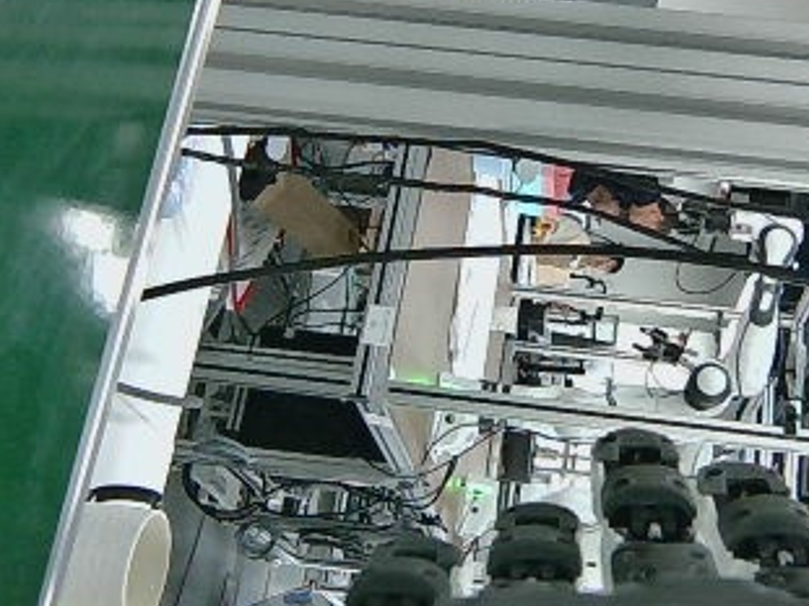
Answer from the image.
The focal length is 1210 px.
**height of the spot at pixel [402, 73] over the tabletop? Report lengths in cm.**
approx. 3.5 centimetres

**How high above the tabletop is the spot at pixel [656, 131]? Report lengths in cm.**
approx. 13.3 centimetres

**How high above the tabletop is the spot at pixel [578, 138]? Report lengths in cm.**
approx. 10.4 centimetres

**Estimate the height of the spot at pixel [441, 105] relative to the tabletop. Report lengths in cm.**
approx. 5.1 centimetres

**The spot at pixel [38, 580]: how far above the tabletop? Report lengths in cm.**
approx. 0.0 centimetres

